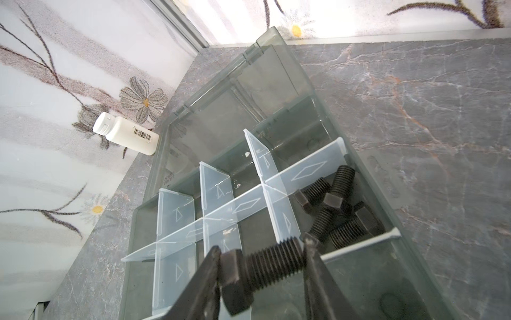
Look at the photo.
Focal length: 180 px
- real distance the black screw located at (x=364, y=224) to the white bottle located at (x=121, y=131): 16.5 in
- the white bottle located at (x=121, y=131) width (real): 1.9 in
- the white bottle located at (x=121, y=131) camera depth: 13.7 in
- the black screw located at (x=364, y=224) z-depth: 5.3 in
